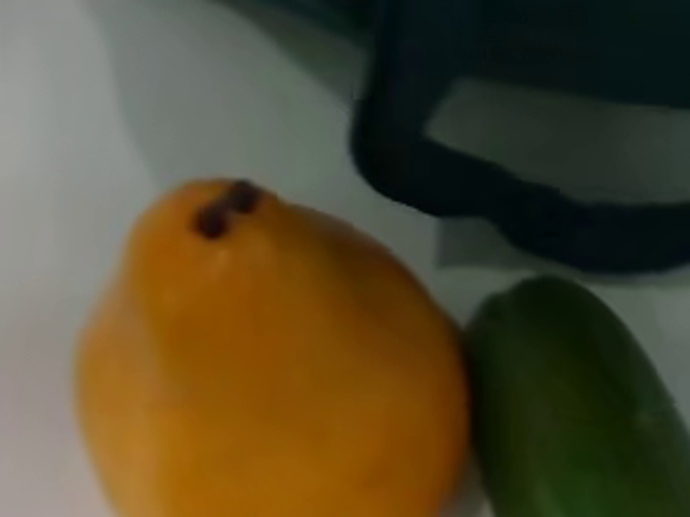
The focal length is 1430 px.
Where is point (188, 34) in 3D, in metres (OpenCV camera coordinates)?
(-0.037, -0.053, 0.346)

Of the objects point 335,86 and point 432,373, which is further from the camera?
point 335,86

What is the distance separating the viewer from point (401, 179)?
0.31 meters

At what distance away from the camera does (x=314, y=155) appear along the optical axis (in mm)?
333

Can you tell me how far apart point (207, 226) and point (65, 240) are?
86 mm

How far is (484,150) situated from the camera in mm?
326

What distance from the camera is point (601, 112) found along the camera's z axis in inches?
13.07

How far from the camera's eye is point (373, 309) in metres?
0.26

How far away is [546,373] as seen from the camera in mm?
271

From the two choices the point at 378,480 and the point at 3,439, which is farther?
the point at 3,439

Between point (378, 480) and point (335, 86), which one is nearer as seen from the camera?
point (378, 480)

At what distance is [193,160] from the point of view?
0.33 metres

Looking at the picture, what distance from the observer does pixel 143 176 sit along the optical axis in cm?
33.1

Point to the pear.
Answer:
(271,390)

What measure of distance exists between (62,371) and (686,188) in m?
0.14

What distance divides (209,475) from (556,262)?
0.329ft

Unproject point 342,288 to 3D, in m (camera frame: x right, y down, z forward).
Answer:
(0.000, 0.005, 0.258)

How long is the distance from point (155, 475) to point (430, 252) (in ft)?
0.30
